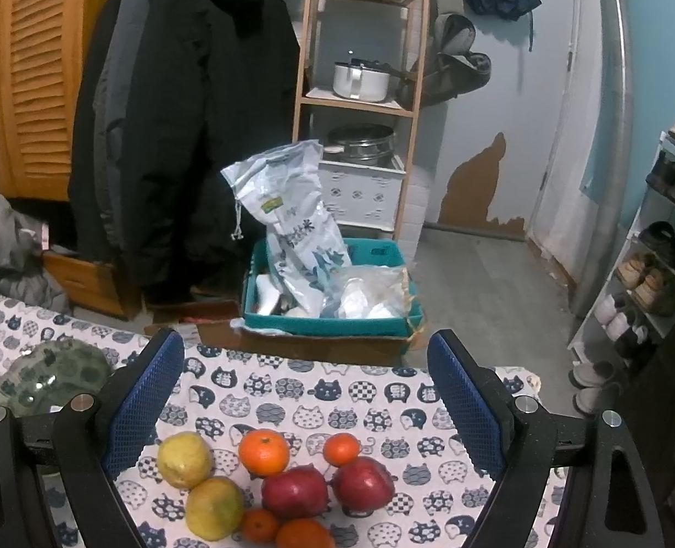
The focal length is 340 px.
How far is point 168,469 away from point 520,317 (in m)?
1.367

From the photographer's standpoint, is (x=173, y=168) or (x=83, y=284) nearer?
(x=173, y=168)

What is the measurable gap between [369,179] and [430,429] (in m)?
0.576

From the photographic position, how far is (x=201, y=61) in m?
0.537

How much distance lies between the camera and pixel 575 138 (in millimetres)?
1330

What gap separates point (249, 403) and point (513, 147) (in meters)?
1.696

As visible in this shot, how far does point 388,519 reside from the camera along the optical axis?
0.338 metres

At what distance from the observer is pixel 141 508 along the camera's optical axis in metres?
0.271

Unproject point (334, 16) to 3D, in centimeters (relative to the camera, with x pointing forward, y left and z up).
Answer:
(82.6, -0.8, 78.7)

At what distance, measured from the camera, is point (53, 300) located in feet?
2.691

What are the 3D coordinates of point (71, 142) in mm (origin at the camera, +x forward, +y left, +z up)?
(605, 661, 317)

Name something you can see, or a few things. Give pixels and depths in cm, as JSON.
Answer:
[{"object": "cat-print tablecloth", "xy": [377, 400], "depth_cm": 47.6}]

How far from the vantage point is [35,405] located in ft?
1.128

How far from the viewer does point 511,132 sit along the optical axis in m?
1.455

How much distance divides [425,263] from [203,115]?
3.899 feet

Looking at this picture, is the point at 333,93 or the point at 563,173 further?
the point at 563,173

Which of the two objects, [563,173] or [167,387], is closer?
[167,387]

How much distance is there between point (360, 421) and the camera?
17.79 inches
